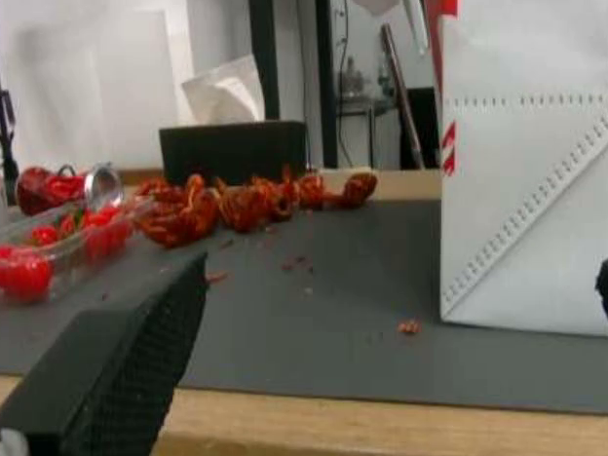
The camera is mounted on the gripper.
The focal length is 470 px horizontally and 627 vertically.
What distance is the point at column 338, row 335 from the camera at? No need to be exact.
28 cm
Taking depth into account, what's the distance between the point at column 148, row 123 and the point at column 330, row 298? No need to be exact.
71 cm
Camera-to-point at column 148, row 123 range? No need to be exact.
94 cm
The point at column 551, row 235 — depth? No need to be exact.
24 cm
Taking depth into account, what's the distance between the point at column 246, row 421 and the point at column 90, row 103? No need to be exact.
92 cm
